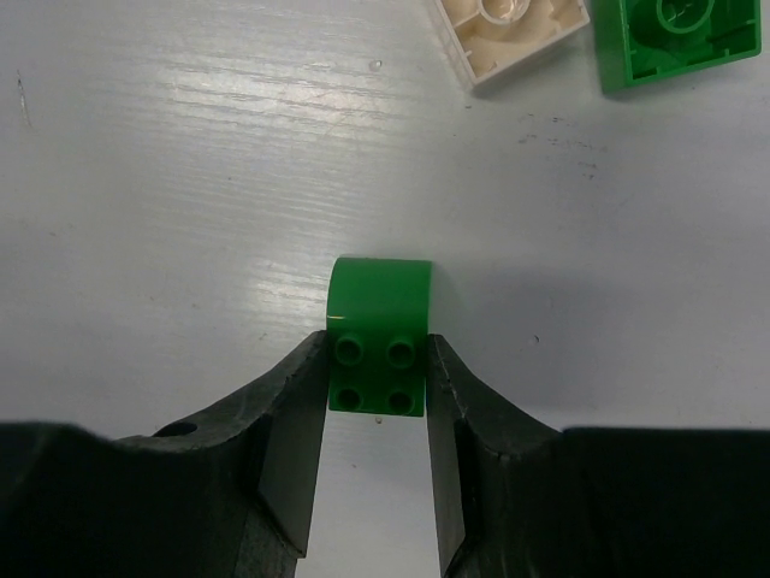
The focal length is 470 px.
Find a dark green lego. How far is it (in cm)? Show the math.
Location: (378, 331)
Edge pixels: (373, 413), (380, 259)
Size in the image = sqrt((380 - 373)**2 + (413 - 259)**2) = 154 px
True size ~ 4.6 cm
Distance from the camera = focal length * true size / size in the image = 470 * 4.6 / 154 = 14.0 cm
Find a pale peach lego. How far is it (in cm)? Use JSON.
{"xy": [511, 36], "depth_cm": 12.0}
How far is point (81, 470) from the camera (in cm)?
3.7
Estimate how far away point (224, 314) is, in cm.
16.4
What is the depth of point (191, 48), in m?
0.140
